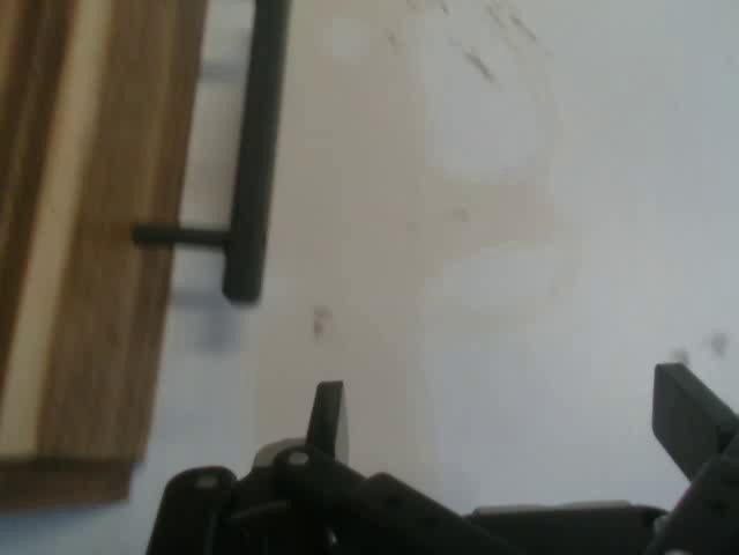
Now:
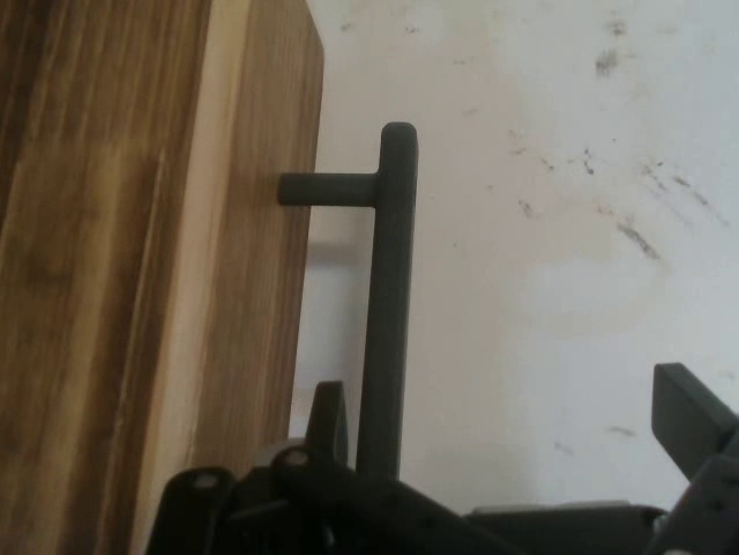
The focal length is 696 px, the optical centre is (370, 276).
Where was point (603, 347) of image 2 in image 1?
[450, 153]
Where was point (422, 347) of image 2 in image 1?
[303, 151]
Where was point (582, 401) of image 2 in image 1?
[431, 194]
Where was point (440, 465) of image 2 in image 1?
[313, 242]
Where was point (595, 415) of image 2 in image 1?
[440, 205]
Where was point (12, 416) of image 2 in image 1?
out of view
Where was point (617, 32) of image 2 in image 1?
out of view
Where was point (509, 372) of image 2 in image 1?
[374, 172]
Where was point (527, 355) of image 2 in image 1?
[389, 159]
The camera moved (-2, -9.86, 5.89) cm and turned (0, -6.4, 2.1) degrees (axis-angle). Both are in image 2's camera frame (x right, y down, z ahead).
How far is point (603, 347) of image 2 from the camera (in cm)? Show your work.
Same point in image 1: (450, 153)
Lens distortion: small
With the camera's turn undone = (450, 153) rotated by (0, 6.4, -2.1) degrees = (525, 146)
Shift in y = 146 − 347 = -201 px
Pixels from centre = 146 − 276 = -130 px
Depth = (focal length × move down − pixels from centre × move ahead) ÷ shift = (696 × (-9.86) − (-130) × 5.89) ÷ (-201) = (-6862.56 − (-765.7)) ÷ (-201) = -6096.86 ÷ (-201) = 30.3 cm
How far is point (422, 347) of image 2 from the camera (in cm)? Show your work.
Same point in image 1: (303, 151)
Lens distortion: small
With the camera's turn undone = (303, 151) rotated by (0, 6.4, -2.1) degrees = (376, 153)
Shift in y = 153 − 347 = -194 px
Pixels from centre = 153 − 276 = -123 px
Depth = (focal length × move down − pixels from centre × move ahead) ÷ shift = (696 × (-9.86) − (-123) × 5.89) ÷ (-194) = (-6862.56 − (-724.47)) ÷ (-194) = -6138.09 ÷ (-194) = 31.6 cm
